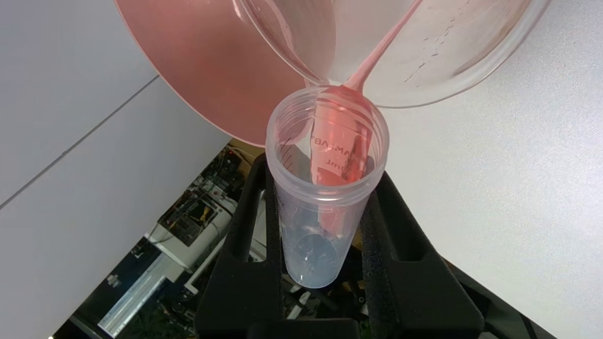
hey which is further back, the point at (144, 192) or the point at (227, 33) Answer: the point at (144, 192)
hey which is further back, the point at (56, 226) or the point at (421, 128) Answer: the point at (56, 226)
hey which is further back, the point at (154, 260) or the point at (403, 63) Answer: the point at (154, 260)
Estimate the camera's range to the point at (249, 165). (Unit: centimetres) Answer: 250.2 centimeters
